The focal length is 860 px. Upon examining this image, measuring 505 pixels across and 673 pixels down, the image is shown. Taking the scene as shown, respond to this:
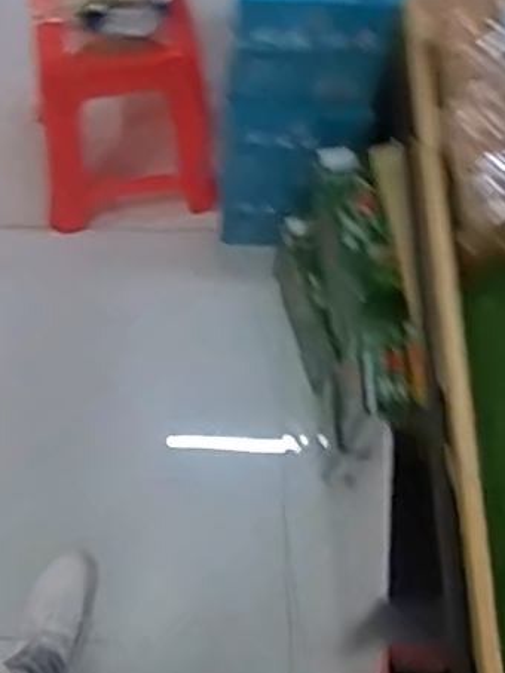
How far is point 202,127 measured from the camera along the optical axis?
1.592 meters

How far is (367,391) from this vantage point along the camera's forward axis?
4.057 feet

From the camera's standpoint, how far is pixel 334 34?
47.22 inches

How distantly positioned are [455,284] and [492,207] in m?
0.094

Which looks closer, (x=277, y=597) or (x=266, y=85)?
(x=266, y=85)

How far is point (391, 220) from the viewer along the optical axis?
1262 mm

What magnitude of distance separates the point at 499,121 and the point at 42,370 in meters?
1.078

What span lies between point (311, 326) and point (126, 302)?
41.8cm

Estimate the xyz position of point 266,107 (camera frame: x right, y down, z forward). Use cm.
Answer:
(2.1, -36.8, 137.3)

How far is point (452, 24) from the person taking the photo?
108.0 centimetres

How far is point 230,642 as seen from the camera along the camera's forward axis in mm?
1478

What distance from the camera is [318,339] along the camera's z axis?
1.535 metres

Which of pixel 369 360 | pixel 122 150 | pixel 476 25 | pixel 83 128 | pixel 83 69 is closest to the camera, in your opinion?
pixel 476 25

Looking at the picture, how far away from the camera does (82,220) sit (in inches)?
67.16

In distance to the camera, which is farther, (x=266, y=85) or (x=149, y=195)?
(x=149, y=195)

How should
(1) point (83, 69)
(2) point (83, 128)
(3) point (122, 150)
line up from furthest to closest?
1. (3) point (122, 150)
2. (2) point (83, 128)
3. (1) point (83, 69)

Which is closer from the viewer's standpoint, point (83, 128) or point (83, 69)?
point (83, 69)

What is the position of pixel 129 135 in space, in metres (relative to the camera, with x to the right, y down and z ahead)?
(-0.277, -0.453, 1.899)

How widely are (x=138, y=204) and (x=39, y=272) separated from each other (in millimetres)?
246

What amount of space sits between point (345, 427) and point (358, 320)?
0.166 meters

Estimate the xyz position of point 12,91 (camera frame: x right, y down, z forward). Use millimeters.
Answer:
(-481, -493, 1663)

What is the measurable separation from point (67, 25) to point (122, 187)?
17.21 inches

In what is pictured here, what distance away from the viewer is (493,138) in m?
0.980
